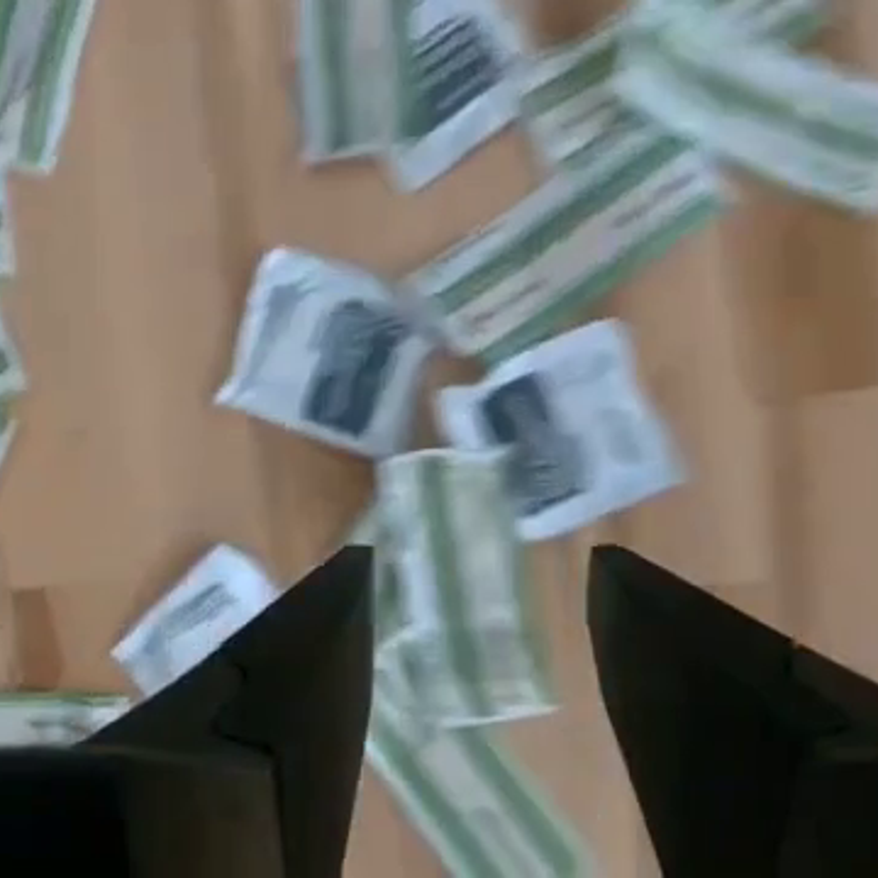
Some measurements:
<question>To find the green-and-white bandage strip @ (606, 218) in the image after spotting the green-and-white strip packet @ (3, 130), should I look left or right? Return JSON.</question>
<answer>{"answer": "right"}</answer>
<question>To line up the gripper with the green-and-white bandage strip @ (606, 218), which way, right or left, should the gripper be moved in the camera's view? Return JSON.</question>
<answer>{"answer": "right"}</answer>
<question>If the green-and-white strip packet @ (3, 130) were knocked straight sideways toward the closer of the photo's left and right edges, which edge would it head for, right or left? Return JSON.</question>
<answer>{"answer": "left"}</answer>
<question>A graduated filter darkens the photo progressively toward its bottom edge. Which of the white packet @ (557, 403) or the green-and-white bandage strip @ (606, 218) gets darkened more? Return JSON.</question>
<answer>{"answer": "the white packet"}</answer>
